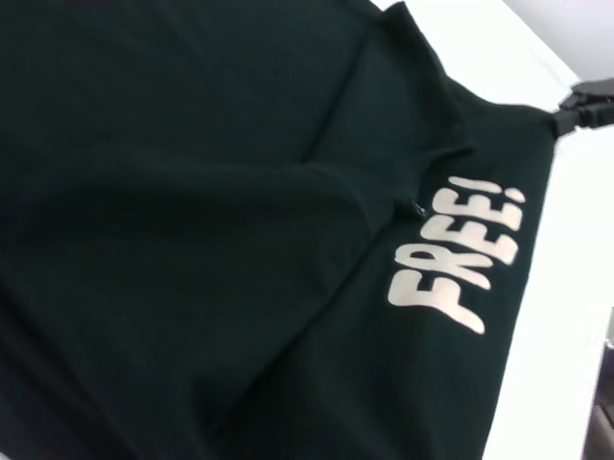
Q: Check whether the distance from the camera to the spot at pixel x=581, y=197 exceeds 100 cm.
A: no
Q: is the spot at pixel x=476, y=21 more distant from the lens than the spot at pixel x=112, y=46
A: yes
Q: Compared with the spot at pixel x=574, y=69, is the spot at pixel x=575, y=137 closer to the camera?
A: yes
